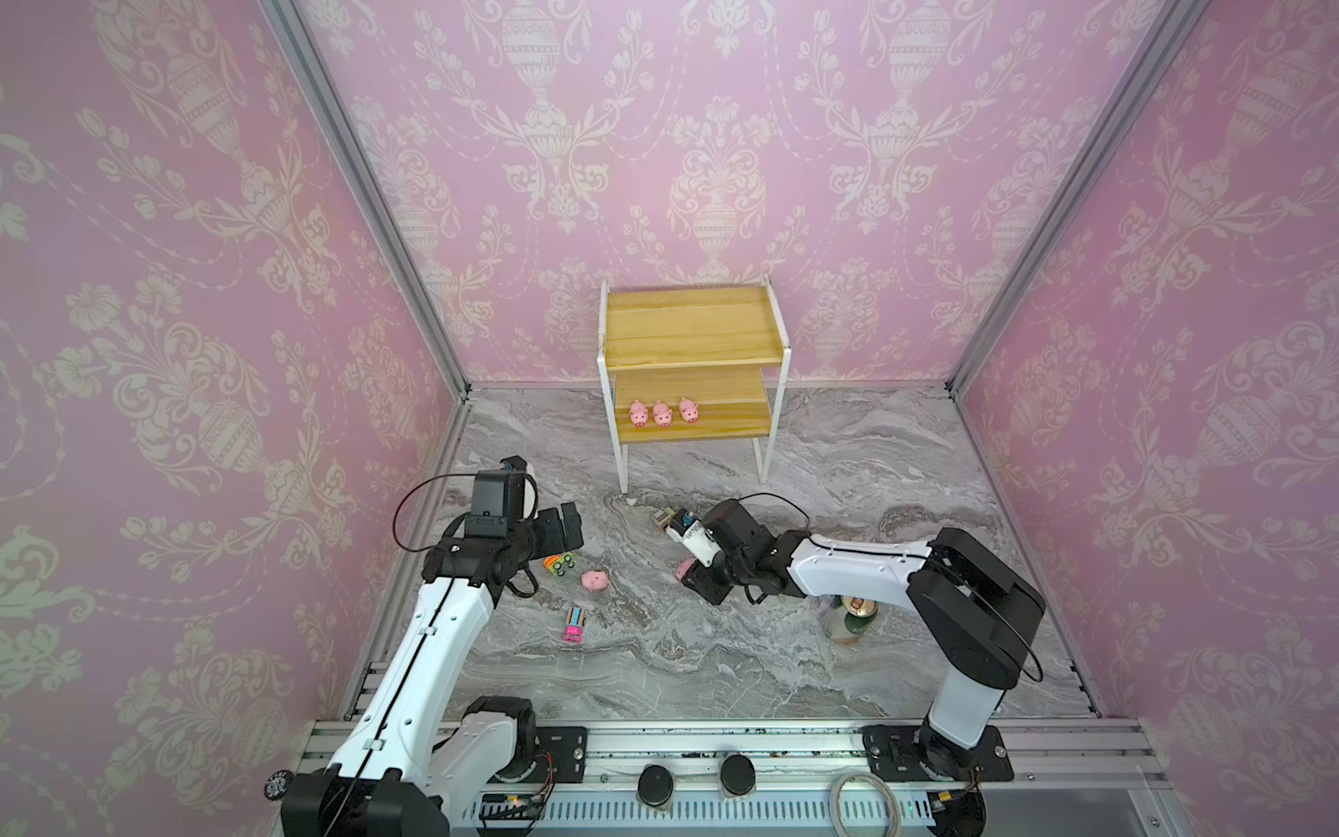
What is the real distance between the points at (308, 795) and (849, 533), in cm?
85.4
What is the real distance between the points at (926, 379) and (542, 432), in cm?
93.3
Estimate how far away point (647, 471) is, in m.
1.082
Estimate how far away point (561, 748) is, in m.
0.757
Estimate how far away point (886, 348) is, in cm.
119.8
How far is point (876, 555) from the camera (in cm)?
56.1
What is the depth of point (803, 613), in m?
0.891
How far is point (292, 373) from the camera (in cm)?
74.9
